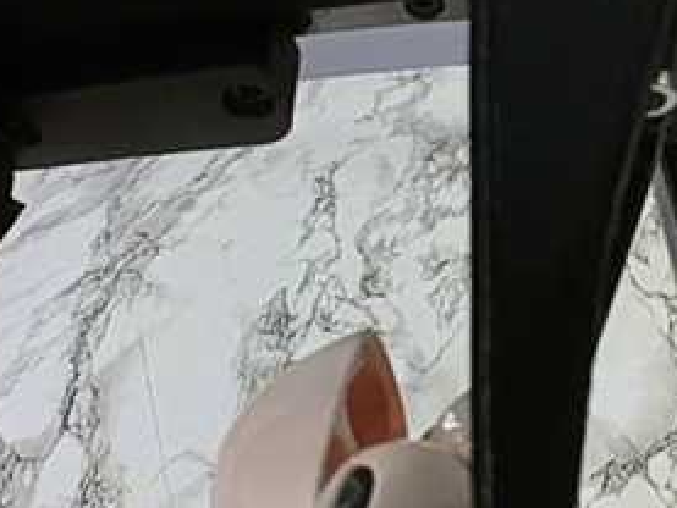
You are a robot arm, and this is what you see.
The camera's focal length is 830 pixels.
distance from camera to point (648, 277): 404 millimetres
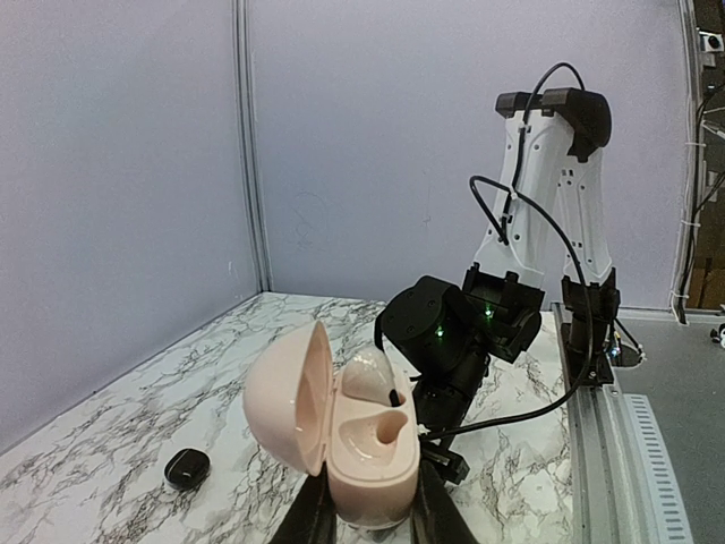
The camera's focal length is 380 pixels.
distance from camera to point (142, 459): 384 millimetres
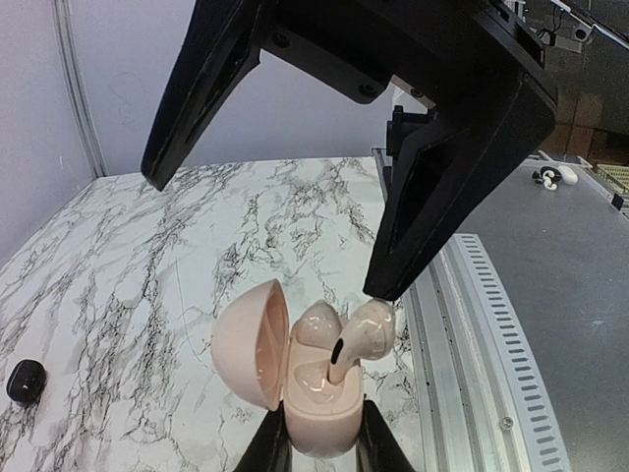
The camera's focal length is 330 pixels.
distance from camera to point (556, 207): 488 millimetres
